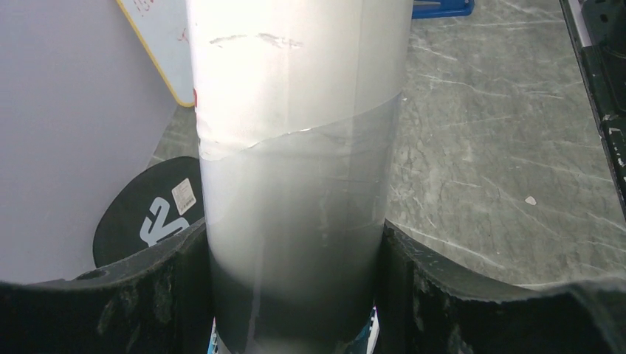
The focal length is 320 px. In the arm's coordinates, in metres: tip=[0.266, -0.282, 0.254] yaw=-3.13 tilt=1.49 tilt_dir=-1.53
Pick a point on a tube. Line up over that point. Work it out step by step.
Tube: pixel (298, 60)
Spot straight below the gripper: (299, 216)
Error right in the image ≈ 0.035 m
Error up in the image ≈ -0.006 m, ignoring height (the point only appears above the landing spot because of the viewpoint)
Image right, in the arm's axes = (cos(yaw), sin(yaw)) = (cos(-3.13), sin(-3.13)) = (-1.000, -0.012)
Image up, in the arm's axes = (-sin(yaw), cos(yaw)) = (0.012, -1.000)
Move = error right × image right + error up × image up = 0.035 × (-1.000, -0.012) + (-0.006) × (0.012, -1.000) = (-0.035, 0.006) m
Goal = tip + move = (0.266, -0.282) + (-0.035, 0.006) = (0.231, -0.276) m
Length of the move = √((-0.035)² + 0.006²) = 0.036 m
Lined up before the move (within 0.02 m)? 0.036 ≥ 0.02, so no
